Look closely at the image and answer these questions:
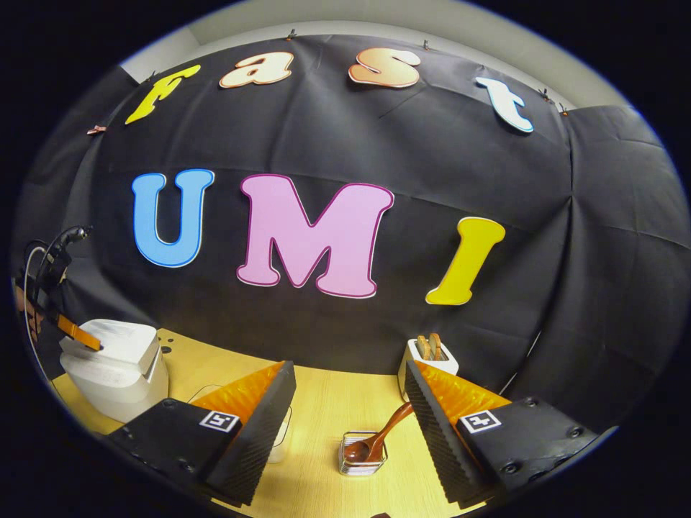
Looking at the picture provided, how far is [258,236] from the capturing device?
20.18 inches

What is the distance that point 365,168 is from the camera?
1.645 ft

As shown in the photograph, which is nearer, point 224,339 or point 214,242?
point 214,242

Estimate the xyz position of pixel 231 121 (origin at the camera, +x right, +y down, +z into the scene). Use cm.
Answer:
(-29.0, -39.9, 43.4)

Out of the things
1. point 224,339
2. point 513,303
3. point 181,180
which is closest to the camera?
point 181,180

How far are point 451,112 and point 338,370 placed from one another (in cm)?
95.2

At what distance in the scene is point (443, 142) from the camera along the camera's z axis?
0.490 metres

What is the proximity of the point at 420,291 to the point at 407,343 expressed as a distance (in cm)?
19.3

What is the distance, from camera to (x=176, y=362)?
0.508m

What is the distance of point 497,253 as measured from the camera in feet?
1.841

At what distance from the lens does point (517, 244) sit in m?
0.550

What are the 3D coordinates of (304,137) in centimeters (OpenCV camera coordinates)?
(-9.7, -32.9, 47.3)

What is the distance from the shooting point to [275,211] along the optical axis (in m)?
0.499

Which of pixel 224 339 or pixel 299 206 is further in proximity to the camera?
pixel 224 339

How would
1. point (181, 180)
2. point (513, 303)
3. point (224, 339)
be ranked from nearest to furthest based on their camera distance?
point (181, 180), point (513, 303), point (224, 339)

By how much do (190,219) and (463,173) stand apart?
71.7cm

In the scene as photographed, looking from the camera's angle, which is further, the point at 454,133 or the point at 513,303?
the point at 513,303

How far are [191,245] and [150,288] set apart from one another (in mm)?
282

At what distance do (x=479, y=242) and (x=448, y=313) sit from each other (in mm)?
254

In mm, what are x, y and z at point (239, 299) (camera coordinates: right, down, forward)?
(-292, 125, 576)

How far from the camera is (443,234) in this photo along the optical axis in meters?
0.547

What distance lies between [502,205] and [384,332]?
1.758 ft

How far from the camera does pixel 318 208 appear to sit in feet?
1.678
